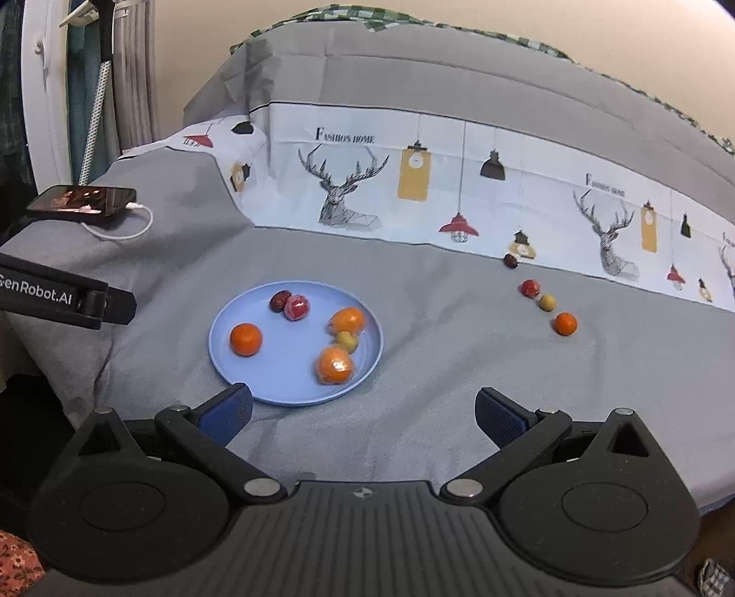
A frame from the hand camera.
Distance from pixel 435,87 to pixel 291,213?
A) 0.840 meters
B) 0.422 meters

B)

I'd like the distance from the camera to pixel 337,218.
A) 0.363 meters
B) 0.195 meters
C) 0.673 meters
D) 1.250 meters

C)

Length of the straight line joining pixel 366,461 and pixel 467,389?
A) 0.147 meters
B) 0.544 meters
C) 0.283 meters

A)

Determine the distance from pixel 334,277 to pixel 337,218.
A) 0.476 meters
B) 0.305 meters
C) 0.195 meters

C)

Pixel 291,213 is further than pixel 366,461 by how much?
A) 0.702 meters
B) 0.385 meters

B)

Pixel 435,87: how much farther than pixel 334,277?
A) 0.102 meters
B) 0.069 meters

A)

